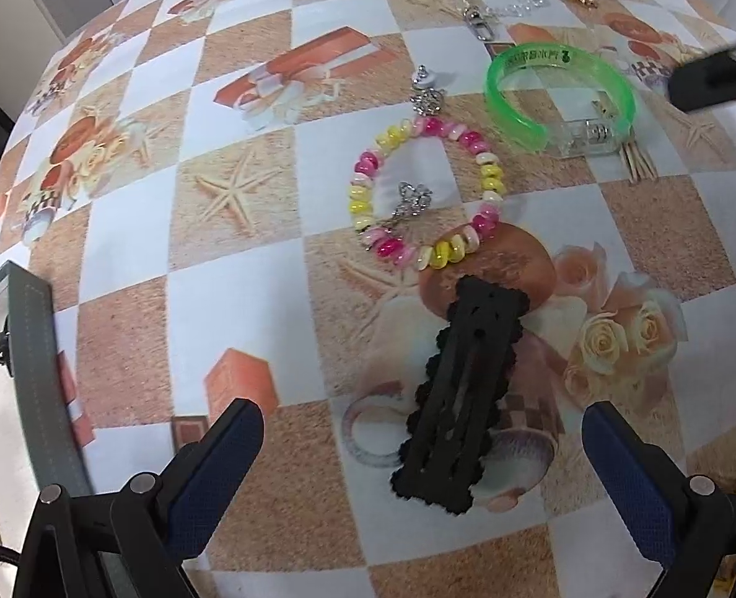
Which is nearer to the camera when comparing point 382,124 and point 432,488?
point 432,488

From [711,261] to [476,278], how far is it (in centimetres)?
12.3

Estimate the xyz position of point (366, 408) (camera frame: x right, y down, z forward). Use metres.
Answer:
(-0.001, 0.038, 0.129)

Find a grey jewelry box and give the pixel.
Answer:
(33, 365)

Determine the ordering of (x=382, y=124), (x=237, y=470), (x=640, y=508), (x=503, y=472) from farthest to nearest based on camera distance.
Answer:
(x=382, y=124) > (x=503, y=472) > (x=237, y=470) > (x=640, y=508)

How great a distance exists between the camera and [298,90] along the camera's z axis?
17.9 centimetres

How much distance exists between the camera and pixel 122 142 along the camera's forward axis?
18.9 cm

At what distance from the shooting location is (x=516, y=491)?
0.113 meters

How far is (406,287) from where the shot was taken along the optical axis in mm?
140

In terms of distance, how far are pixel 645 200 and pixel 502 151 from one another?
0.073m

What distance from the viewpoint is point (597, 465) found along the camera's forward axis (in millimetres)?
86

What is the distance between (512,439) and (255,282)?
4.44 inches

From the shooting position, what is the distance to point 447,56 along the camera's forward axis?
0.579 ft

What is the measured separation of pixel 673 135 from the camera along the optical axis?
148 millimetres

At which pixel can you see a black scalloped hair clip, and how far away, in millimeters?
(466,396), 120 millimeters

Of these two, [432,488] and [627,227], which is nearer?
[432,488]

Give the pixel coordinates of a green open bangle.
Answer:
[559,95]

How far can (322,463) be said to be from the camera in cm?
12.5

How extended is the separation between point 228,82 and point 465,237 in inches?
6.61

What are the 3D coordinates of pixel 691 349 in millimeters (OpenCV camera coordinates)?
(134, 23, 117)
